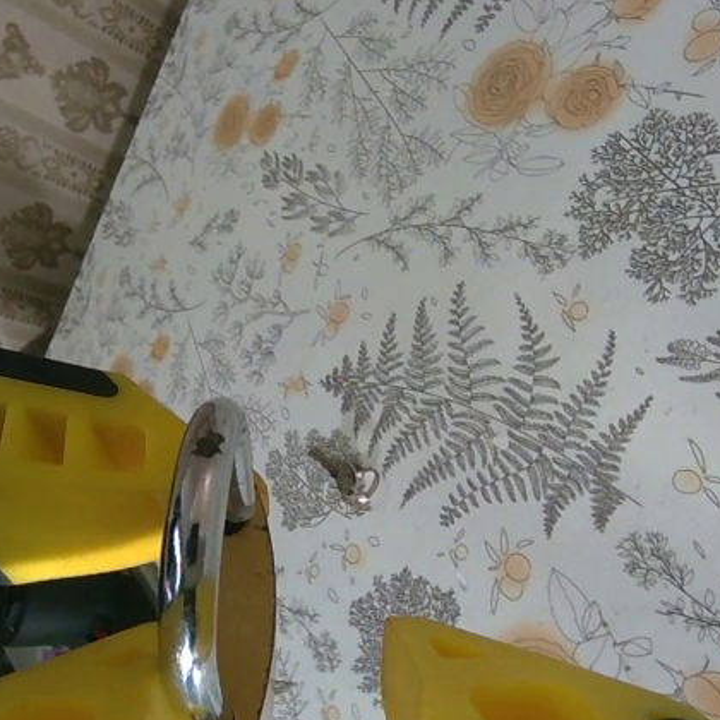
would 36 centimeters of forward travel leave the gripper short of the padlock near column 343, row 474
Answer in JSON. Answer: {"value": false}
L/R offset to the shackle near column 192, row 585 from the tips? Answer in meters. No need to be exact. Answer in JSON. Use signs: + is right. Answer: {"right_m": -0.01}
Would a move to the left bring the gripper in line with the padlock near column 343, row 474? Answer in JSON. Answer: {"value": false}
